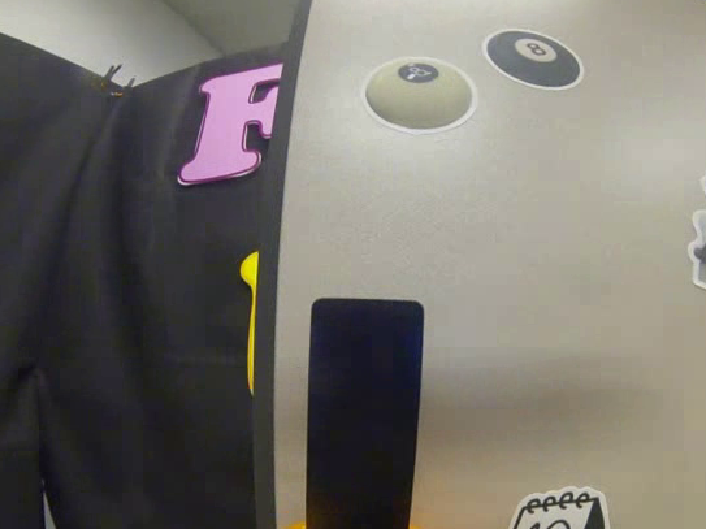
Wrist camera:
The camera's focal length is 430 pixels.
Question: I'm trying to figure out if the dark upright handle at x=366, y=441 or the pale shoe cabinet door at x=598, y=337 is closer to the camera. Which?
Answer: The dark upright handle.

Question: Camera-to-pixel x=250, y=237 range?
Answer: 67.1 cm.

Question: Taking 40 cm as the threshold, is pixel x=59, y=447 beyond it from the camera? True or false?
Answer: True.

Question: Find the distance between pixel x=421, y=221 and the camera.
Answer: 16.2 cm.

